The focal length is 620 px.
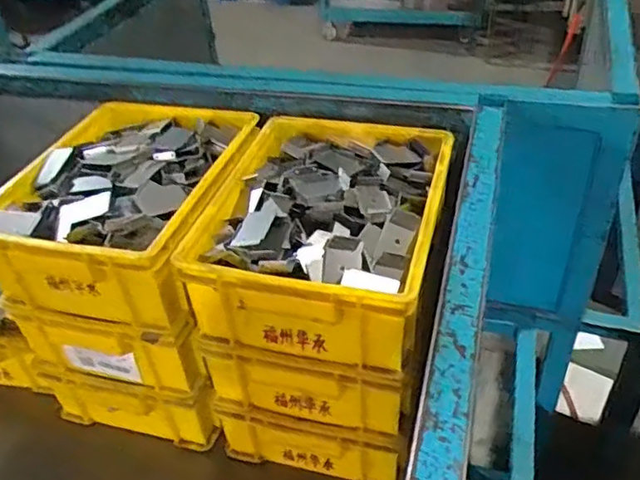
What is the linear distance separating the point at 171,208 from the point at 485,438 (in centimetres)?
106.8

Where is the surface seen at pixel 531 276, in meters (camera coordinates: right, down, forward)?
(0.348, 0.061, 1.015)

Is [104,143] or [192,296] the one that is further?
[104,143]

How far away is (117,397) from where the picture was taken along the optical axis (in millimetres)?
848

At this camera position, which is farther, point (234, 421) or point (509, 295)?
point (509, 295)

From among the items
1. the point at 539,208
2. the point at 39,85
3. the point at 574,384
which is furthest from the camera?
the point at 574,384

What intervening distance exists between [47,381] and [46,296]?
21.2cm

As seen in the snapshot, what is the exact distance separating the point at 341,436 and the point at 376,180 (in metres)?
0.32

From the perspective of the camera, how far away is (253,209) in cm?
73.2

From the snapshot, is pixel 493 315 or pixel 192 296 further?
pixel 493 315

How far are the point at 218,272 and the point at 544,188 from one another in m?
0.58

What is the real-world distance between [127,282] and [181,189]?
137 millimetres

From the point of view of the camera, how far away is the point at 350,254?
645 mm

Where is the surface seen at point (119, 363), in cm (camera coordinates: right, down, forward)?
(-25.8, 15.9, 79.4)

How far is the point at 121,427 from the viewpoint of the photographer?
0.89 metres

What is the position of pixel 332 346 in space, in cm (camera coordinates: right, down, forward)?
(1.4, 11.5, 66.7)

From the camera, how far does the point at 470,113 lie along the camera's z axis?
0.81 meters

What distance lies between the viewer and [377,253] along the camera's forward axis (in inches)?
25.65

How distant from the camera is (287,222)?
67.5 centimetres

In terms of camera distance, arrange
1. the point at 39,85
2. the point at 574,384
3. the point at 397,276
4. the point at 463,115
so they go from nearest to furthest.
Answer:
the point at 397,276
the point at 463,115
the point at 39,85
the point at 574,384

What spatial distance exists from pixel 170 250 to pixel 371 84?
0.36 metres

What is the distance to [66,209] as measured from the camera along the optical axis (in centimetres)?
73.6

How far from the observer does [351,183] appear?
0.73 m
